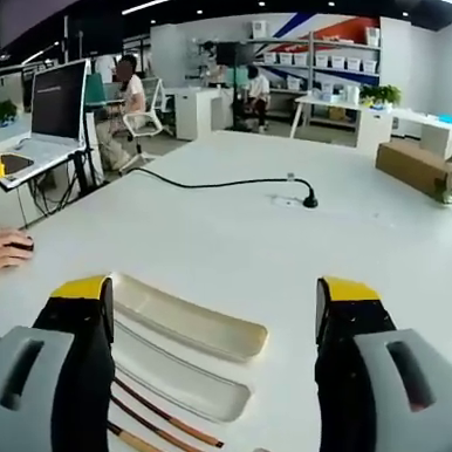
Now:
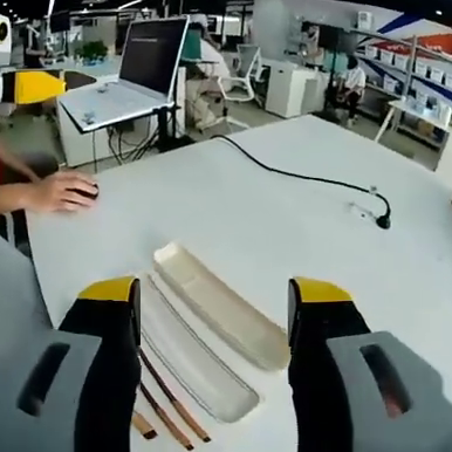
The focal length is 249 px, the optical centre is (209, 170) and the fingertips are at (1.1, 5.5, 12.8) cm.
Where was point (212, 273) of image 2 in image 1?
[159, 290]
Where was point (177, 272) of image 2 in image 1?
[126, 299]
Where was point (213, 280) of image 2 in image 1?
[164, 296]
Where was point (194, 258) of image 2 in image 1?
[138, 281]
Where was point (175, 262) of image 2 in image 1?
[121, 291]
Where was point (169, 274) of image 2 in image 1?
[119, 303]
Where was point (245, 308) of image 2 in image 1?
[201, 312]
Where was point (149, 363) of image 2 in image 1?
[130, 390]
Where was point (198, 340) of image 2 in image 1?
[167, 354]
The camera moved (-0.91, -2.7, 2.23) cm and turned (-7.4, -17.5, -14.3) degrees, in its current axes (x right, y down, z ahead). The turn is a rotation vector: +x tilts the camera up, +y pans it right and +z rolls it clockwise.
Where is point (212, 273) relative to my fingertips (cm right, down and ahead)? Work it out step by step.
In image 1: (159, 290)
Lens distortion: too large to triangulate
Depth by eye ≈ 32.7 cm
Right of the camera ≈ 0.4 cm
Down from the camera ≈ 14.4 cm
From the fingertips = (right, down, depth) − fingertips = (0.4, 14.4, 32.7) − (1.1, 5.5, 12.8) = (-0.7, 8.9, 19.9) cm
Between the fingers? no
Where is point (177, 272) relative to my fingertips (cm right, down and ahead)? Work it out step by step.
In image 1: (126, 299)
Lens distortion: too large to triangulate
Depth by eye ≈ 33.8 cm
Right of the camera ≈ -4.7 cm
Down from the camera ≈ 14.8 cm
From the fingertips = (right, down, depth) − fingertips = (-4.7, 14.8, 33.8) − (1.1, 5.5, 12.8) = (-5.8, 9.3, 21.0) cm
Between the fingers? no
